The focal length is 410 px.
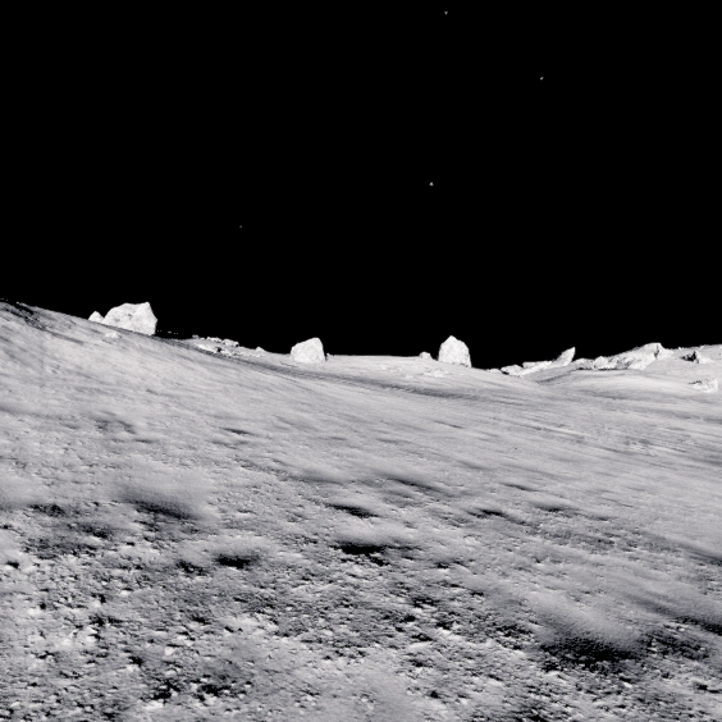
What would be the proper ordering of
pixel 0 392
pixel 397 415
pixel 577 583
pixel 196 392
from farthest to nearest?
pixel 397 415
pixel 196 392
pixel 0 392
pixel 577 583

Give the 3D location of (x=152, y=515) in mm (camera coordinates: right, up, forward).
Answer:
(-2263, -1689, 4478)

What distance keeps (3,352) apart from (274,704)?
41.1 ft

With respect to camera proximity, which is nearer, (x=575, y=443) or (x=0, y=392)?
(x=0, y=392)

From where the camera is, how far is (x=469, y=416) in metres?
17.4

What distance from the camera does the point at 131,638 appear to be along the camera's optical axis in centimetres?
273

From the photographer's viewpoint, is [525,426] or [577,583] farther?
[525,426]

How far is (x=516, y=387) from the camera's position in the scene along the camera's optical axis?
119ft

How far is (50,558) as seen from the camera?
3428mm

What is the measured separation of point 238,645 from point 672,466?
15319 millimetres

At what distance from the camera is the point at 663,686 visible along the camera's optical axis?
302 cm

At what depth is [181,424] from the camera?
28.2 ft

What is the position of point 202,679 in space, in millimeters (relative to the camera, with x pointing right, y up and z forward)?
(-950, -1918, 2492)

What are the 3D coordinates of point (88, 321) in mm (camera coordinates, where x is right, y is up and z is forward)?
(-12408, 1735, 18624)

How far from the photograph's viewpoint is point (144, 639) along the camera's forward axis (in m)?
2.74

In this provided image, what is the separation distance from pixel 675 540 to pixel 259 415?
874 cm

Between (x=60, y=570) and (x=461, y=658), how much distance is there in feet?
10.4

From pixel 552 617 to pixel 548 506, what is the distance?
3817 mm

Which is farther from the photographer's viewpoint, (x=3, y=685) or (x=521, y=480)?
(x=521, y=480)

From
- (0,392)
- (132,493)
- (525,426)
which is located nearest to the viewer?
(132,493)

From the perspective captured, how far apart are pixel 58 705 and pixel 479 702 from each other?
2406mm

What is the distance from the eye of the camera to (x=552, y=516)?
6688 mm

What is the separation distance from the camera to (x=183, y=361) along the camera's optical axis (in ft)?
53.2
